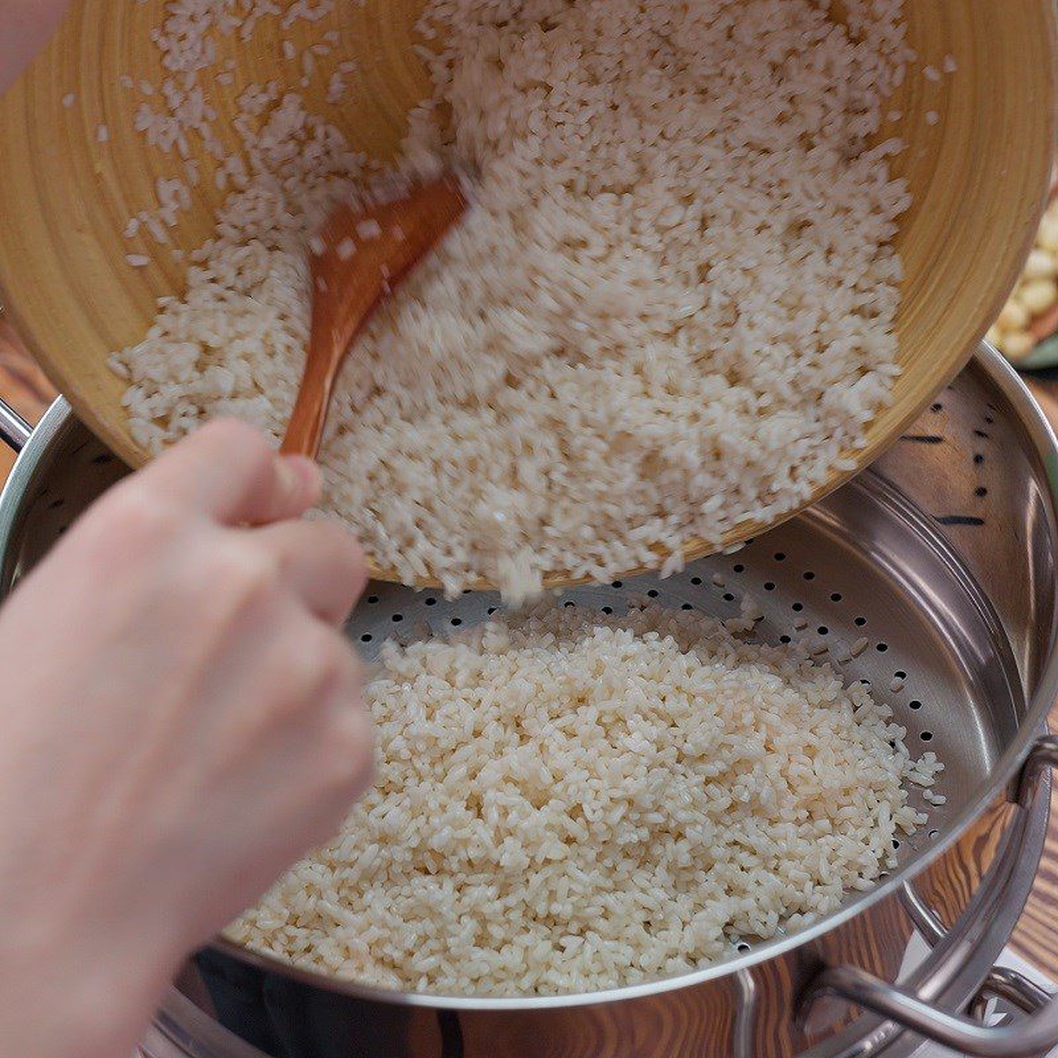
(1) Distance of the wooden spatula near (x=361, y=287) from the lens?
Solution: around 606 mm
